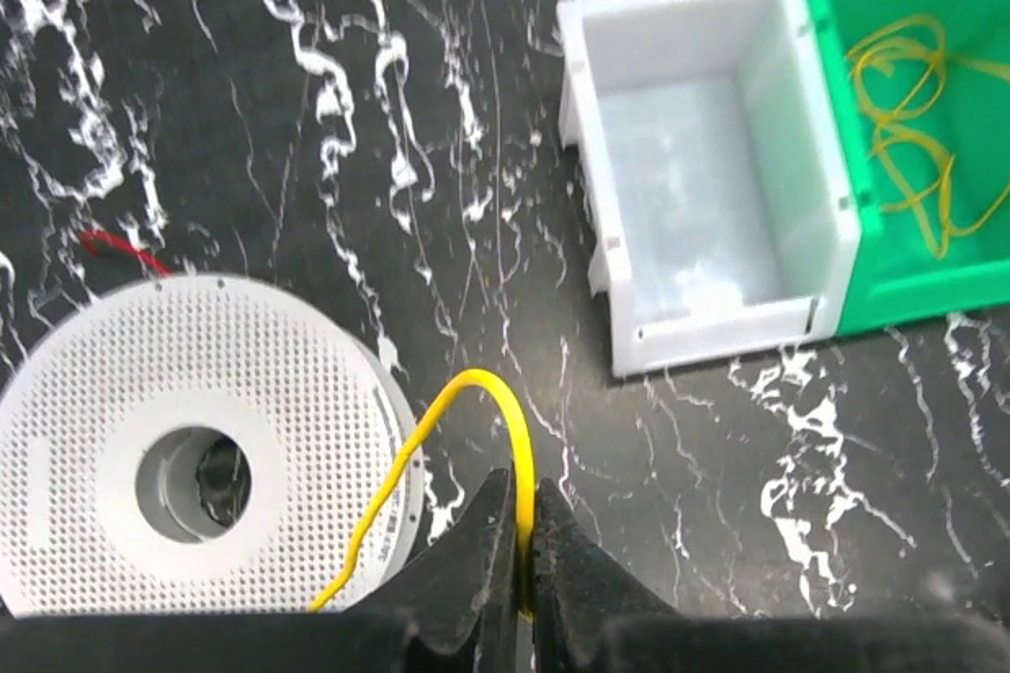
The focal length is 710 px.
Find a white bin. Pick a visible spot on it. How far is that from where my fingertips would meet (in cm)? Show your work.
Where the fingertips would meet: at (523, 483), depth ≈ 14.9 cm
White bin: at (698, 123), depth ≈ 41.2 cm
Forward = object depth - fingertip depth = 41.2 - 14.9 = 26.3 cm
Right of the fingertips ≈ 9.8 cm
Down from the fingertips ≈ -17.9 cm
Straight-line distance = √(forward² + right² + down²) = √(26.3² + 9.8² + (-17.9)²) = 33.3 cm
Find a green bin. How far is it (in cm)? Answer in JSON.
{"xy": [1002, 265], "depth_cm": 36.3}
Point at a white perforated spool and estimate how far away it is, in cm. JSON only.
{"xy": [198, 350], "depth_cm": 33.1}
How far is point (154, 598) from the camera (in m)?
0.322
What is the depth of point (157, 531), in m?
0.326
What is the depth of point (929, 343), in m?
0.405
